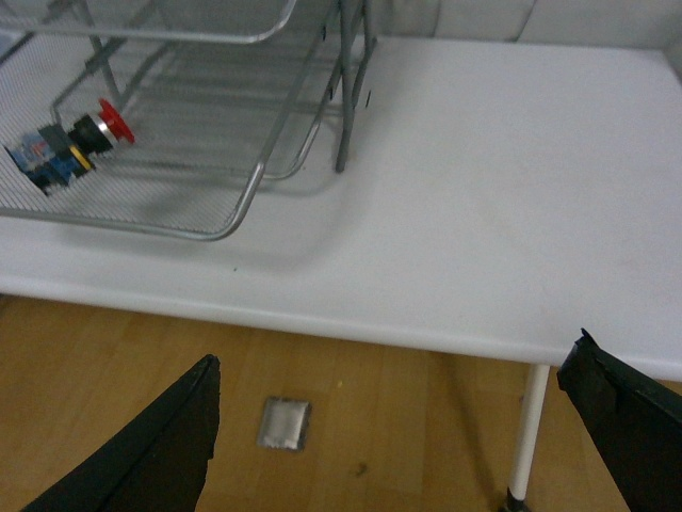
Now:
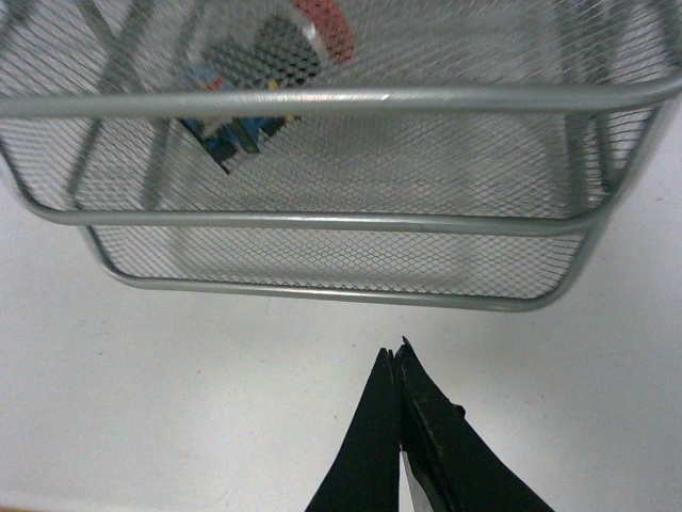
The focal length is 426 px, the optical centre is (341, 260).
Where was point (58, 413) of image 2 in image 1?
[21, 230]
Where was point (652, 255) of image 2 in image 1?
[367, 183]
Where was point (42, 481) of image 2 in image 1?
[2, 259]
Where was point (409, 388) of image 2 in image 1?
on the gripper
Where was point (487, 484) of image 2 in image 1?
on the gripper
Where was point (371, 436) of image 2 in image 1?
on the gripper
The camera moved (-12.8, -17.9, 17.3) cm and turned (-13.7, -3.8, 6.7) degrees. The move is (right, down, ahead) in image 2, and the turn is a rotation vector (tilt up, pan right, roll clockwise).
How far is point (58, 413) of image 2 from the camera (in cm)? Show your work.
Same point in image 1: (21, 230)
Lens distortion: small
Corrected for the turn = (21, 230) rotated by (13.7, 3.8, -6.7) degrees = (46, 164)
Disparity in y = 164 − 413 = -249 px
Pixels from centre = 164 − 260 = -96 px
Depth = (focal length × move down − pixels from centre × move ahead) ÷ disparity = (426 × (-17.9) − (-96) × 17.3) ÷ (-249) = (-7625.4 − (-1660.8)) ÷ (-249) = -5964.6 ÷ (-249) = 24.0 cm
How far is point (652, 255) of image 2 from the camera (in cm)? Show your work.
Same point in image 1: (367, 183)
Lens distortion: small
Corrected for the turn = (367, 183) rotated by (13.7, 3.8, -6.7) degrees = (382, 66)
Disparity in x = 382 − 652 = -270 px
Pixels from centre = 382 − 341 = 41 px
Depth = (focal length × move right − pixels from centre × move ahead) ÷ disparity = (426 × (-12.8) − 41 × 17.3) ÷ (-270) = (-5452.8 − 709.3) ÷ (-270) = -6162.1 ÷ (-270) = 22.8 cm
